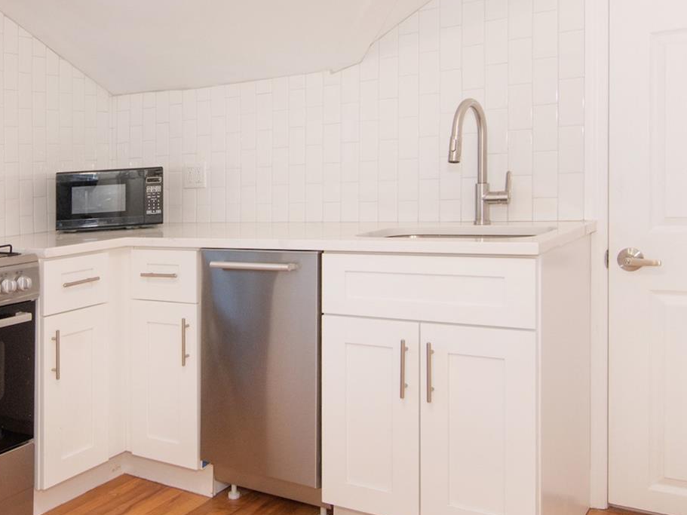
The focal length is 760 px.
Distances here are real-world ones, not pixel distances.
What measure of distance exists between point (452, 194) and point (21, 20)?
1.93 metres

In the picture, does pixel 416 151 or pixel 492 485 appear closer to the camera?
pixel 492 485

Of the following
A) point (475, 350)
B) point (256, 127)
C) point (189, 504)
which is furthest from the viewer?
point (256, 127)

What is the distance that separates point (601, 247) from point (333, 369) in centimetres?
105

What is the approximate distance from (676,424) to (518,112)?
114cm

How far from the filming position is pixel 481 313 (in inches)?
90.5

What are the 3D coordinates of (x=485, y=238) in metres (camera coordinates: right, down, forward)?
(0.41, -0.07, 2.47)

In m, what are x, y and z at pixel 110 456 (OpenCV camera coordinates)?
(-0.87, 0.74, 2.82)

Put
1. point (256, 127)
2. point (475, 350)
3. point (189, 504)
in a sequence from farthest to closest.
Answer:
point (256, 127), point (189, 504), point (475, 350)

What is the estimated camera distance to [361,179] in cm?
319

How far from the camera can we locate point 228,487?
2899 millimetres

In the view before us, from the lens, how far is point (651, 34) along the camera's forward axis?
108 inches

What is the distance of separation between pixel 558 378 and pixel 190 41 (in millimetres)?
1876

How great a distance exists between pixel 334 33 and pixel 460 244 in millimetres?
1130

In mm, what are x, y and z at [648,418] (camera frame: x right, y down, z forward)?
(969, 511, 2889)

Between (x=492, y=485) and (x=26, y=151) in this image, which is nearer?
(x=492, y=485)

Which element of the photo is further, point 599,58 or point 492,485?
point 599,58

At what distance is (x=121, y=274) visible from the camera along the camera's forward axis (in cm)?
281

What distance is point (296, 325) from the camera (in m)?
2.56

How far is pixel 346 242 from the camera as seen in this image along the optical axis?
2.44 m

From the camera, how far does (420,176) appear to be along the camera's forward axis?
10.1ft

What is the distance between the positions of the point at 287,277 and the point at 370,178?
0.79 metres

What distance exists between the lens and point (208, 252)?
2.67 m
